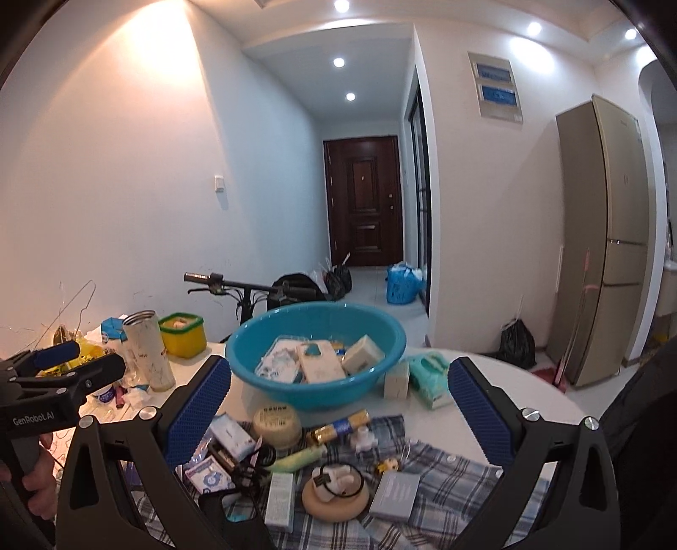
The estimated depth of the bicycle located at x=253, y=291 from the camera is 896 millimetres.
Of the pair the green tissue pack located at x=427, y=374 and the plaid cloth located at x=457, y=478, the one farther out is the green tissue pack.
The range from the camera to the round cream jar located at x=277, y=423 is 320 millimetres.
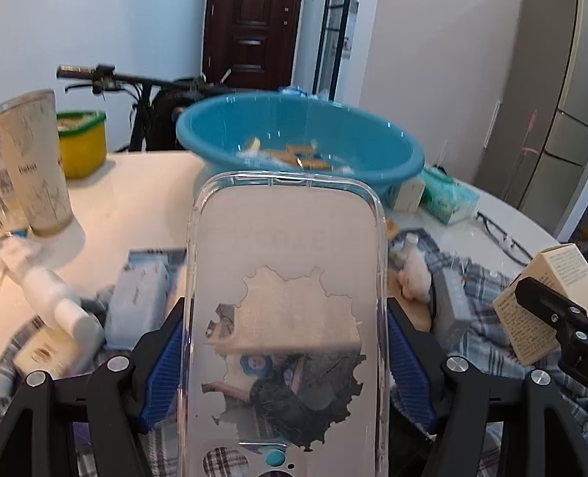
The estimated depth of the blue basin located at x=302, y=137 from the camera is 542 millimetres.
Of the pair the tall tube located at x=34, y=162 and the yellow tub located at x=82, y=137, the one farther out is the yellow tub.
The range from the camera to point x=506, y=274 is 353 millimetres.
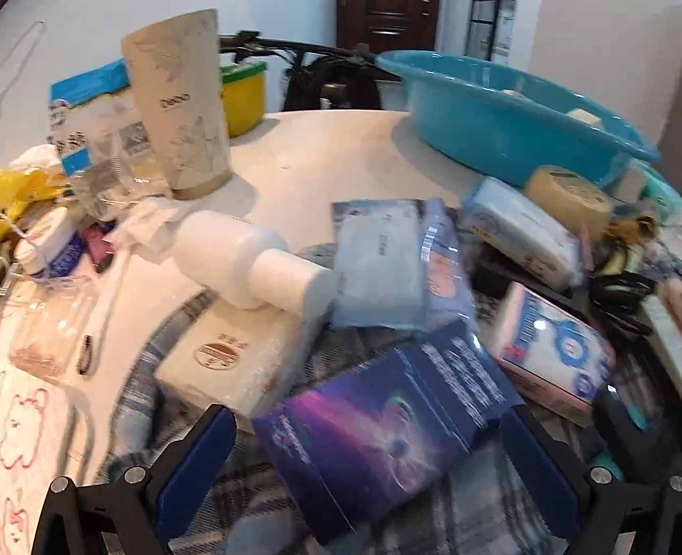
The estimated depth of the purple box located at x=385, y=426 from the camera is 98 millimetres.
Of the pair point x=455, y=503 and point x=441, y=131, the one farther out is point x=441, y=131.
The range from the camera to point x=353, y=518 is 77 millimetres.
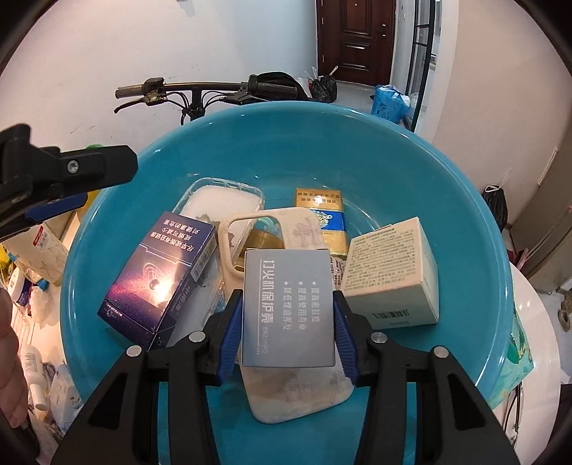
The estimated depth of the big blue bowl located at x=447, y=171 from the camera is 142 millimetres.
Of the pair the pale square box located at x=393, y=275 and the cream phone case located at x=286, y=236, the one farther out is the cream phone case.
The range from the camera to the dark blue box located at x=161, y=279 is 124 millimetres.
